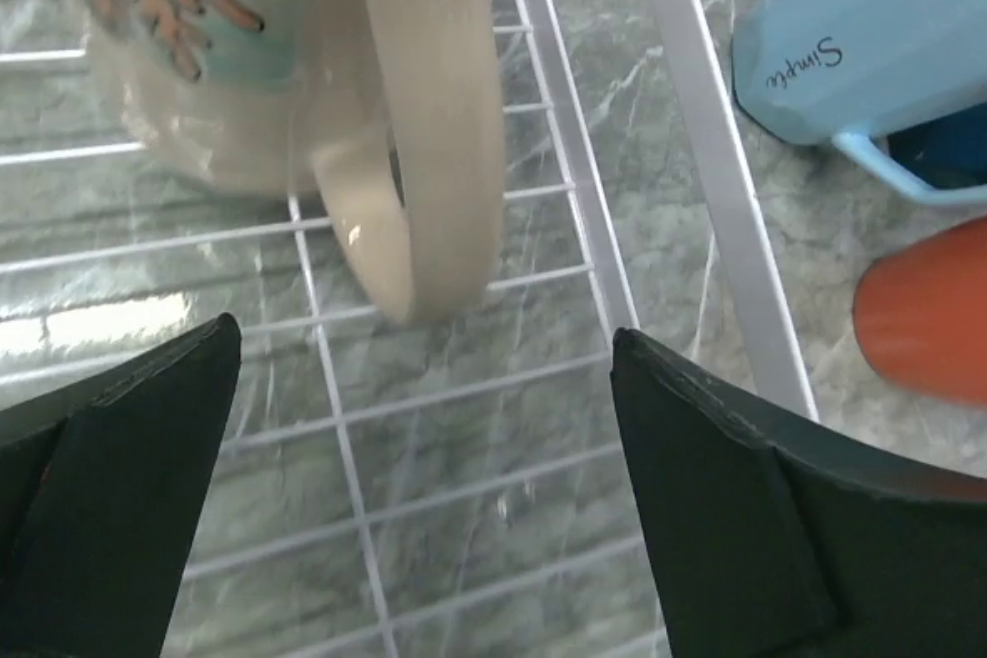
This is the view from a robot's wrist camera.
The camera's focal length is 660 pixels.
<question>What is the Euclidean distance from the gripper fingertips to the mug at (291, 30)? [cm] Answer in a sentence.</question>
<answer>I estimate 7.3 cm.</answer>
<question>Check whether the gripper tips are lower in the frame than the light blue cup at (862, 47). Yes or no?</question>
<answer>Yes.</answer>
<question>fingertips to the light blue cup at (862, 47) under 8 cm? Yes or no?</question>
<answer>no</answer>
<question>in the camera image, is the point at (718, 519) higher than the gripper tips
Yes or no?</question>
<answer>No.</answer>
